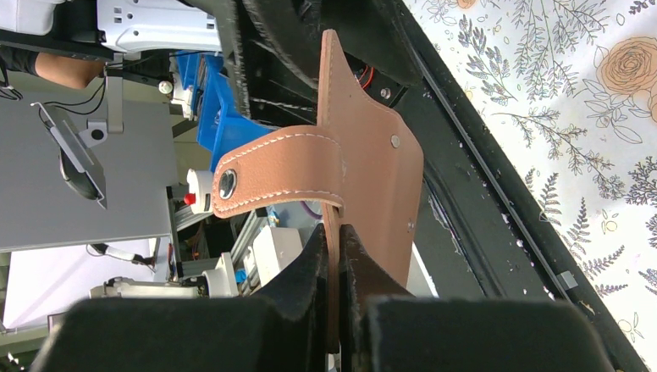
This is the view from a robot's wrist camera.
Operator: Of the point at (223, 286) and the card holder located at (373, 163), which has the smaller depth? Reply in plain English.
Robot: Between the card holder located at (373, 163) and the point at (223, 286), the nearer to the camera turns out to be the card holder located at (373, 163).
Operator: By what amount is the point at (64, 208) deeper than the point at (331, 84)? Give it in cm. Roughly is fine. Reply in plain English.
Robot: The difference in camera distance, the point at (64, 208) minus the point at (331, 84), is 186 cm.
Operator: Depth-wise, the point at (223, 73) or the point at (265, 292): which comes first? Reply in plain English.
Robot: Of the point at (223, 73) and the point at (265, 292), the shallower in depth is the point at (265, 292).
